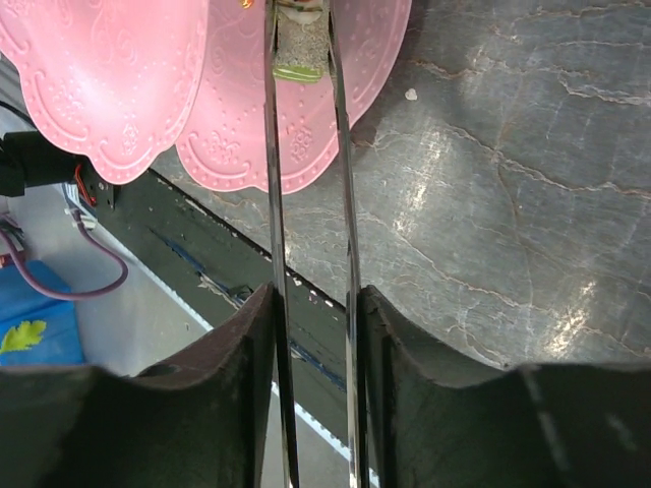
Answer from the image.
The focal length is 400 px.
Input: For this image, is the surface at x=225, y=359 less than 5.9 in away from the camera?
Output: Yes.
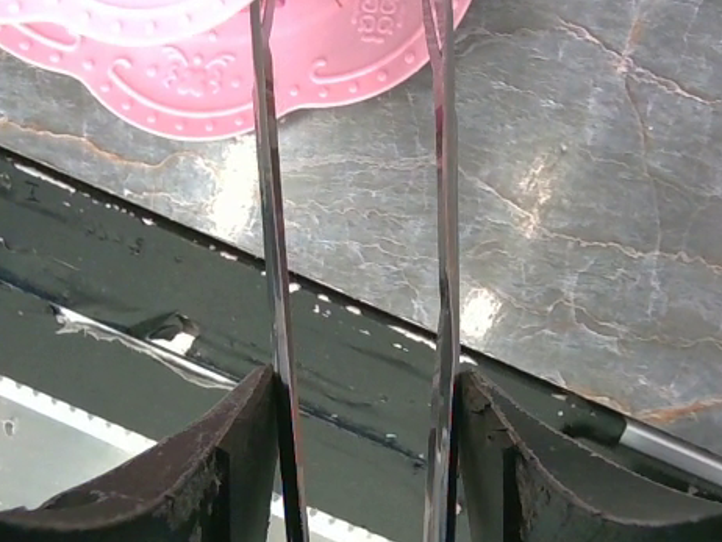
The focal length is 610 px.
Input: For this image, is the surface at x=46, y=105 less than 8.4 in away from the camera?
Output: No.
